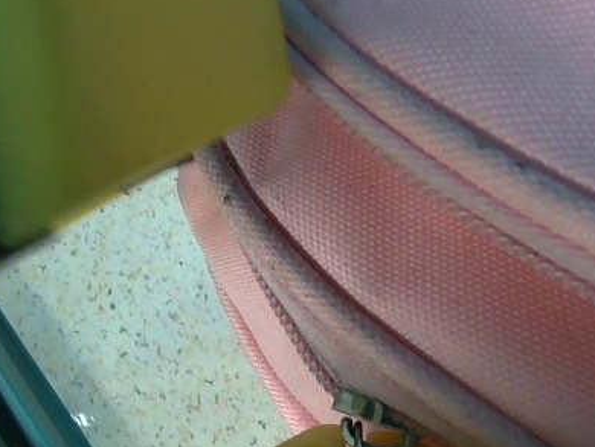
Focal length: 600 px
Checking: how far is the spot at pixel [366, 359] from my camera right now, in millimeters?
79 mm

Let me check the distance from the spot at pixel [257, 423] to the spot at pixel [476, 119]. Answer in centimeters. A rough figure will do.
19 cm

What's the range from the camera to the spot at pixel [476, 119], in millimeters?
69 mm

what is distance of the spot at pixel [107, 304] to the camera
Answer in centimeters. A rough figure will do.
29 cm

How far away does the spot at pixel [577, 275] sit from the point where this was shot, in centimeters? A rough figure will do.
6 cm

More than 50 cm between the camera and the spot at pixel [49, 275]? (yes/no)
no

